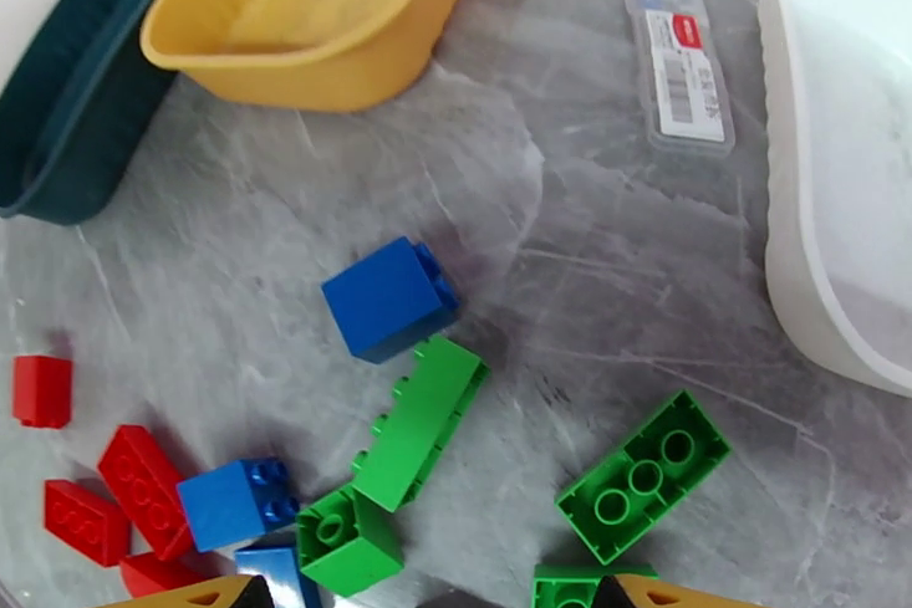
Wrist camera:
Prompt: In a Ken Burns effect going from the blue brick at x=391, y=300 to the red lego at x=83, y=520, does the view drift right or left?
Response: left

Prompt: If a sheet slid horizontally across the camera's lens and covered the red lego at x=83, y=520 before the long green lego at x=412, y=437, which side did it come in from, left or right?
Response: left

